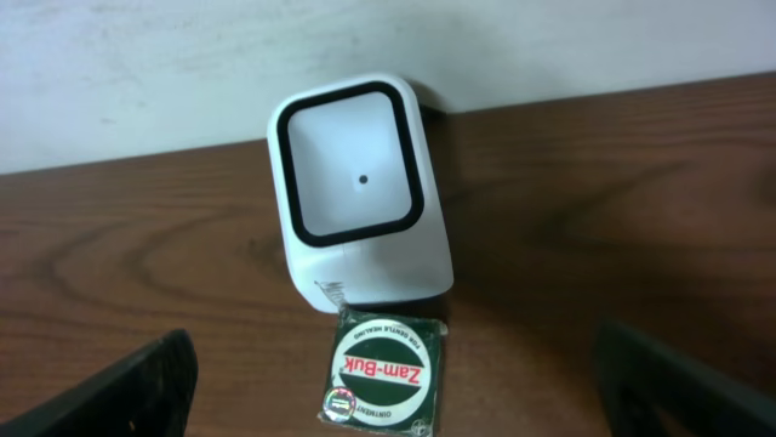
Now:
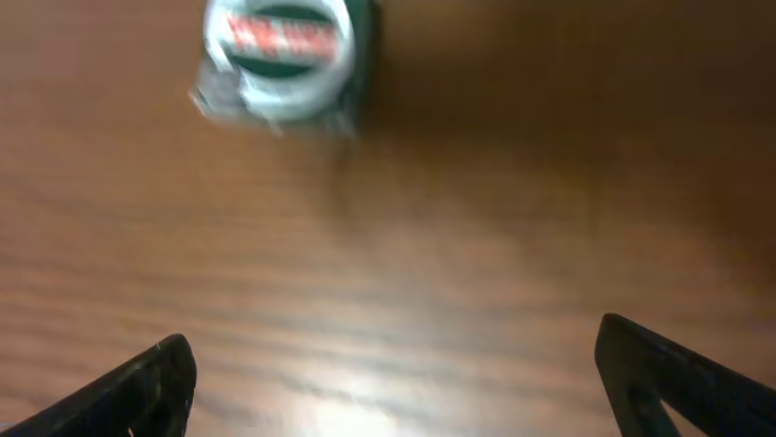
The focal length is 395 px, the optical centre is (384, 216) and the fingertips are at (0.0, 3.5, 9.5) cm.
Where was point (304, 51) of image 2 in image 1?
[399, 383]
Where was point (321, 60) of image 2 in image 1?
[410, 389]
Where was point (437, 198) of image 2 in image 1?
out of view
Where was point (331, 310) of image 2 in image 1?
out of view
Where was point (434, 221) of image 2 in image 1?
out of view
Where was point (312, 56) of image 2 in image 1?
[404, 386]
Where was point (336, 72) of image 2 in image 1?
[421, 398]
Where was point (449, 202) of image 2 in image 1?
out of view
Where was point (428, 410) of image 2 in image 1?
out of view
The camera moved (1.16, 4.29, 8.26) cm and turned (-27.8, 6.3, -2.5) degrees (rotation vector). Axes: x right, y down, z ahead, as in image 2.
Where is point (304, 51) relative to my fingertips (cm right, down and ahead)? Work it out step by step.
Match in image 1: (399, 383)
Lens distortion: small
With the camera's turn undone = (399, 383) rotated by (27.8, -6.3, 2.5) degrees = (352, 182)
Parallax in y = 182 - 51 = 131 px
Pixels from centre = 182 - 216 = -34 px
Depth = (focal length * move down - pixels from centre * move ahead) / parallax = (395 * 4.29 - (-34) * 8.26) / 131 = (1694.55 - (-280.84)) / 131 = 1975.39 / 131 = 15.1 cm
Right of the camera = (x - centre x) * depth / focal length = (304 - 384) * 15.1 / 395 = -3.1 cm
Down from the camera = (y - centre y) * depth / focal length = (51 - 216) * 15.1 / 395 = -6.3 cm
From the fingertips = (right, down, depth) - fingertips = (-3.1, -6.3, 15.1) - (0.0, 3.5, 9.5) = (-3.1, -9.8, 5.6) cm
Would the fingertips close on that exact spot? no
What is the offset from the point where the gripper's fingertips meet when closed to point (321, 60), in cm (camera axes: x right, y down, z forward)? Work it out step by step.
Match in image 1: (410, 389)
Lens distortion: small
With the camera's turn undone = (410, 389) rotated by (27.8, -6.3, 2.5) degrees = (362, 187)
Parallax in y = 187 - 60 = 127 px
Pixels from centre = 187 - 216 = -29 px
Depth = (focal length * move down - pixels from centre * move ahead) / parallax = (395 * 4.29 - (-29) * 8.26) / 127 = (1694.55 - (-239.54)) / 127 = 1934.09 / 127 = 15.2 cm
Right of the camera = (x - centre x) * depth / focal length = (321 - 384) * 15.2 / 395 = -2.4 cm
Down from the camera = (y - centre y) * depth / focal length = (60 - 216) * 15.2 / 395 = -6.0 cm
From the fingertips = (right, down, depth) - fingertips = (-2.4, -6.0, 15.2) - (0.0, 3.5, 9.5) = (-2.4, -9.5, 5.7) cm
Would the fingertips close on that exact spot? no
